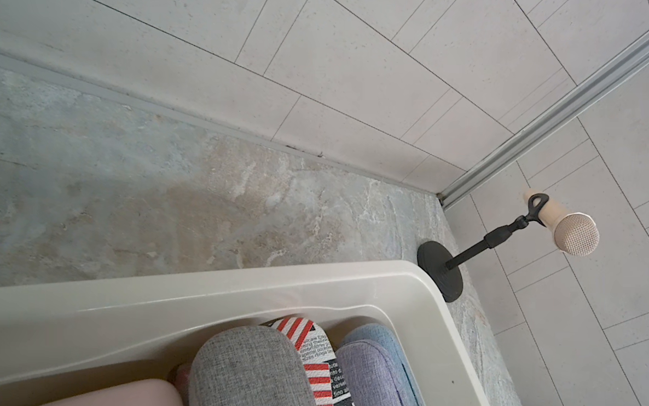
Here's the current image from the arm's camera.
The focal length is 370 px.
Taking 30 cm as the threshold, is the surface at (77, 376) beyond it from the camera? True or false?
false
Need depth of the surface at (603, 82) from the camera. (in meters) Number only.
0.619
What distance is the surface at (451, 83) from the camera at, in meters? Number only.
0.568
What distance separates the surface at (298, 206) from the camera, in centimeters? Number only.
50.7
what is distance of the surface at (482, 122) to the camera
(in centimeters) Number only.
66.3
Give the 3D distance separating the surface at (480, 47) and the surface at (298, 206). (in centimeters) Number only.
33.5
